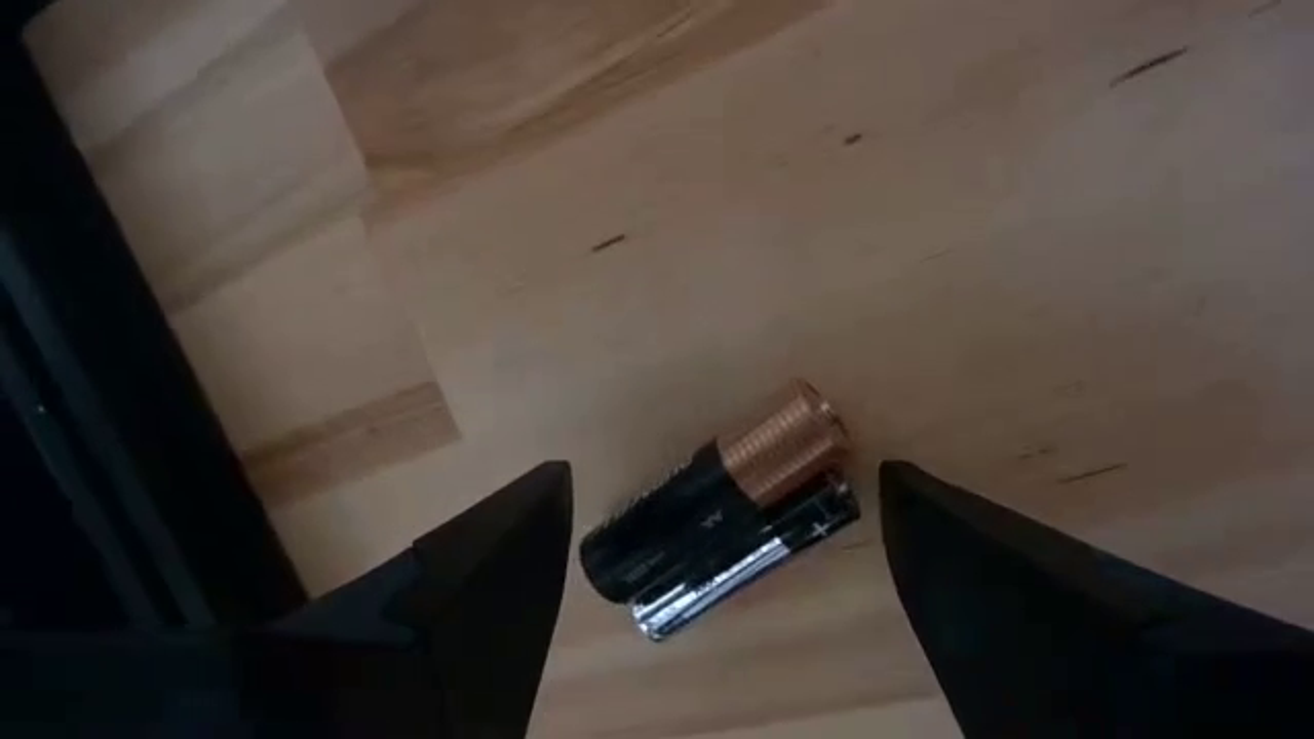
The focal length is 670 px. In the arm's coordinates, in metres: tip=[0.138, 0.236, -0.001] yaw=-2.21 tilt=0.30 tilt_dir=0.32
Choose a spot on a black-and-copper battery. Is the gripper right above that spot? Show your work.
Black-and-copper battery: pixel (723, 477)
Going straight down, the gripper lands at: (723, 491)
Gap right in the image ≈ 0.001 m
Gap up in the image ≈ 0.005 m
Image right, in the arm's axes = (cos(yaw), sin(yaw)) = (cos(-2.21), sin(-2.21)) = (-0.597, -0.803)
Image up, in the arm's axes = (-sin(yaw), cos(yaw)) = (0.803, -0.597)
Move = gap right × image right + gap up × image up = 0.001 × (-0.597, -0.803) + 0.005 × (0.803, -0.597) = (0.003, -0.004) m
New position = tip + move = (0.138, 0.236) + (0.003, -0.004) = (0.141, 0.232) m
Distance to move = √(0.003² + (-0.004)²) = 0.005 m
Lined up (within 0.02 m)? 0.005 < 0.02, so yes
